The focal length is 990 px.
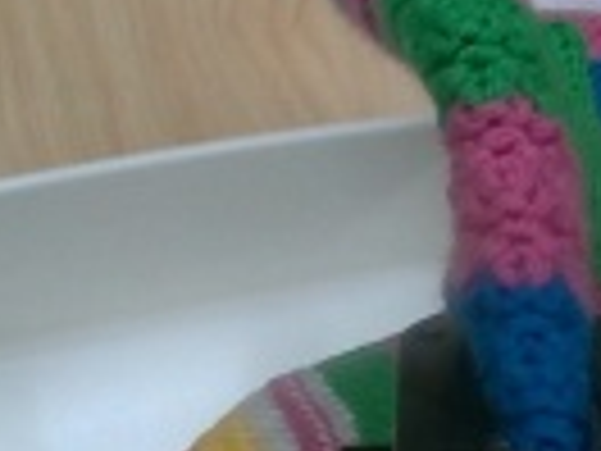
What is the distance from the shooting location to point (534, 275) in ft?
0.28

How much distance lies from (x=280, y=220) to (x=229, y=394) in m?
0.07

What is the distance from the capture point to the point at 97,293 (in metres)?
0.32

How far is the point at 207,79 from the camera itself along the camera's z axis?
1.243 ft

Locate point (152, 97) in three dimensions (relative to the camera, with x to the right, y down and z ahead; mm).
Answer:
(-52, -45, 374)

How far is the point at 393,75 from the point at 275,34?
47mm

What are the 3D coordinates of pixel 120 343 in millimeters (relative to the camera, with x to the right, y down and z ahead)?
(-58, 40, 334)

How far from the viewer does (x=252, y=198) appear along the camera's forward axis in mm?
289

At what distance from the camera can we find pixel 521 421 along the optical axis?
0.268 feet

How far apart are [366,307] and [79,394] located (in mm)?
100

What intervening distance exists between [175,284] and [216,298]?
0.059 ft

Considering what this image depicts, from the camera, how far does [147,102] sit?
374mm

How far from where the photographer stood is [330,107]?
1.239 feet

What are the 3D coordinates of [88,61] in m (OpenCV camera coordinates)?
(-0.075, -0.058, 0.378)

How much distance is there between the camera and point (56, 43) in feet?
1.25

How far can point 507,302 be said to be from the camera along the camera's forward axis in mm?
85
